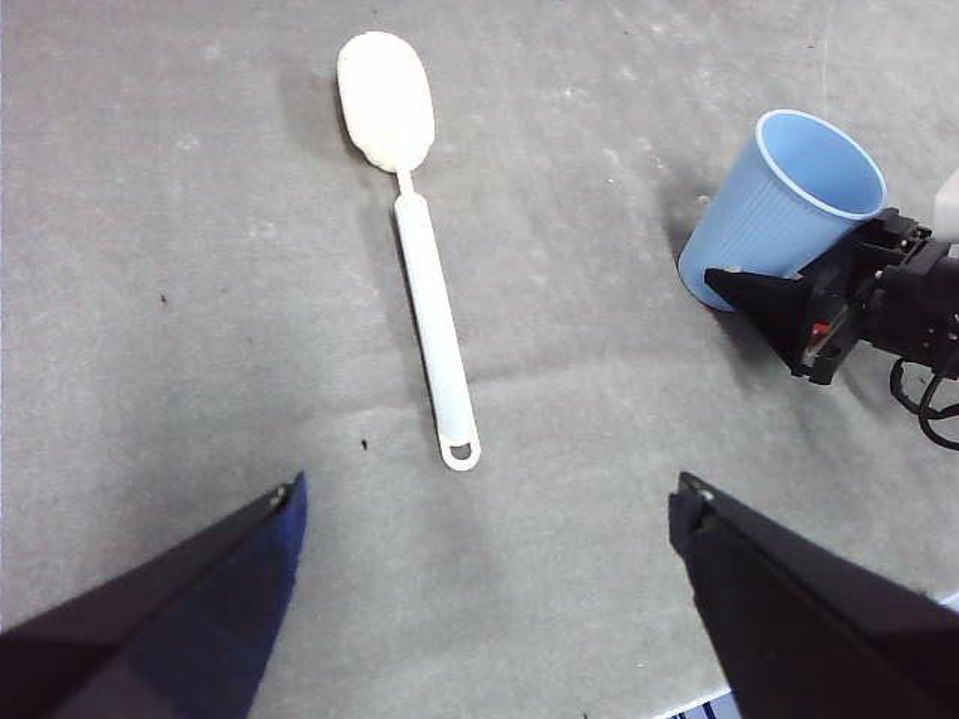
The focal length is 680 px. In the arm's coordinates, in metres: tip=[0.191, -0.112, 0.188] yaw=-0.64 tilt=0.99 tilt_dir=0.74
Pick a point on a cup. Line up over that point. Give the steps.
Cup: at (743, 228)
Spot straight below the gripper: (363, 671)
Gap right in the image ≈ 0.188 m
Gap up in the image ≈ 0.238 m
Image right, in the arm's axes = (cos(yaw), sin(yaw)) = (cos(-0.64), sin(-0.64)) = (0.802, -0.597)
Image up, in the arm's axes = (-sin(yaw), cos(yaw)) = (0.597, 0.802)
Move = gap right · image right + gap up · image up = 0.188 · (0.802, -0.597) + 0.238 · (0.597, 0.802) = (0.293, 0.079) m
Target = tip + move = (0.191, -0.112) + (0.293, 0.079) = (0.484, -0.033) m
Distance to move = √(0.293² + 0.079²) = 0.303 m
Already lined up (within 0.02 m)? 0.303 ≥ 0.02, so no
